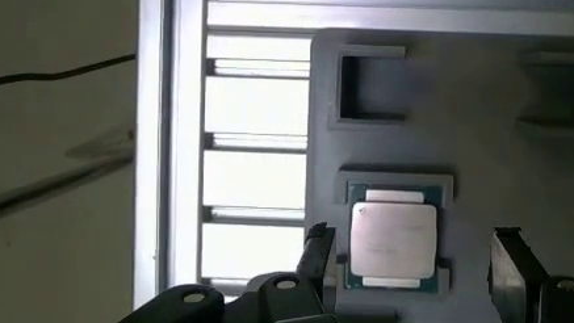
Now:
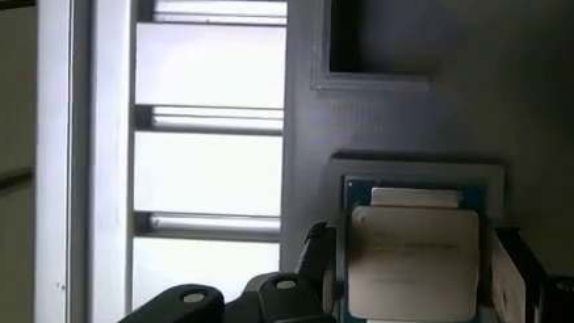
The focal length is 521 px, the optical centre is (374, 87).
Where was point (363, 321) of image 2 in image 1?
[360, 277]
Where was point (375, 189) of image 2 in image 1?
[368, 191]
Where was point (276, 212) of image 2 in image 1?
[302, 206]
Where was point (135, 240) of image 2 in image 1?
[204, 225]
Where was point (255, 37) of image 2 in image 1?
[286, 85]
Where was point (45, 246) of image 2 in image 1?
[141, 229]
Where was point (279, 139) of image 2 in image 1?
[304, 156]
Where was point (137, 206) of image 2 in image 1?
[205, 202]
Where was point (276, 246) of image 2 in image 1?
[302, 229]
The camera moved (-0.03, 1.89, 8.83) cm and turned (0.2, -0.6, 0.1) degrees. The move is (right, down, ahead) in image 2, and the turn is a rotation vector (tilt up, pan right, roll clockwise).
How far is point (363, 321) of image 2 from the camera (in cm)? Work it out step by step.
Same point in image 1: (360, 277)
Lens distortion: small
Corrected for the turn = (360, 277) rotated by (-0.2, 0.6, -0.1) degrees = (366, 279)
Shift in y = 279 − 321 = -42 px
Pixels from centre = 279 − 87 = 192 px
Depth = (focal length × move down − pixels from centre × move ahead) / shift = (521 × 1.89 − 192 × 8.83) / (-42) = (984.69 − 1695.36) / (-42) = -710.67 / (-42) = 16.9 cm
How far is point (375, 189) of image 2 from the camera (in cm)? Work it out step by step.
Same point in image 1: (368, 191)
Lens distortion: small
Corrected for the turn = (368, 191) rotated by (-0.2, 0.6, -0.1) degrees = (374, 193)
Shift in y = 193 − 189 = 4 px, too small to triangulate
Depth by eye ≈ 16.9 cm
